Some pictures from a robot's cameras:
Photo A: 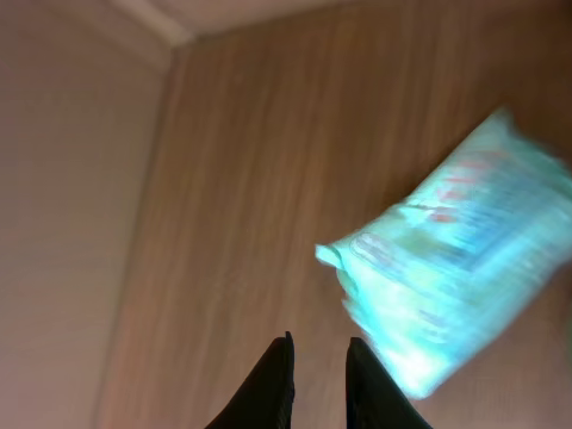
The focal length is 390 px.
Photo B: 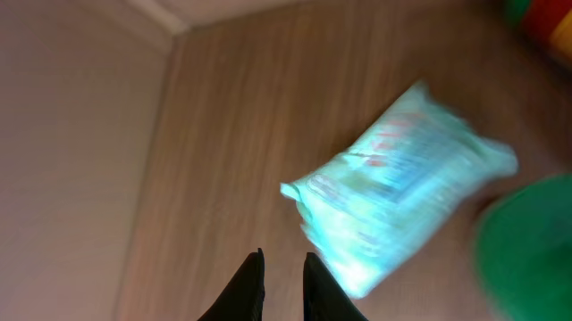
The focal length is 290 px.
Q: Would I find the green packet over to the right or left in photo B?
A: Right
